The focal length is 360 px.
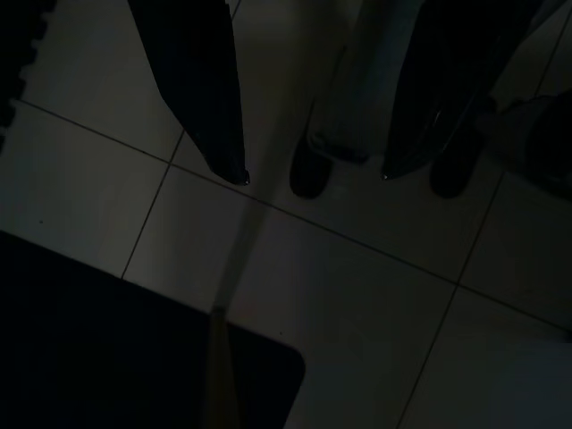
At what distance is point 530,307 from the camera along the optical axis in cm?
66.5

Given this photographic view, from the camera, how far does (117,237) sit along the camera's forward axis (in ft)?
2.136

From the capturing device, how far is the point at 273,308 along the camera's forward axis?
0.657 m

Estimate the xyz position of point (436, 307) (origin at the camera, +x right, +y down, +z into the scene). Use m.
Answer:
(0.280, 0.165, 0.664)

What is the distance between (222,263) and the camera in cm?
65.5

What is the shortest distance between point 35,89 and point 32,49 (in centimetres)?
7.2

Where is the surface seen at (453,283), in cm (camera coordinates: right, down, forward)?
(31.1, 12.2, 66.3)

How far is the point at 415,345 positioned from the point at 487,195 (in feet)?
1.023

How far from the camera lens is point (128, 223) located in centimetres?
65.2

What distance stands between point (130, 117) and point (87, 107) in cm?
8.1

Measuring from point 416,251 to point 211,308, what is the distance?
395mm

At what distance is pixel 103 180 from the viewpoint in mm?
651

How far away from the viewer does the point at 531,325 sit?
26.24 inches

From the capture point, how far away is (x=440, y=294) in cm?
66.3

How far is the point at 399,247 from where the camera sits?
66.2 cm

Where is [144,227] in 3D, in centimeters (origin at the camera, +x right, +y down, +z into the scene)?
(-26.2, 1.6, 65.2)

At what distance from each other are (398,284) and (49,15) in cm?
81.0

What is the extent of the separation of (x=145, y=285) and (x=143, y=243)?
77mm
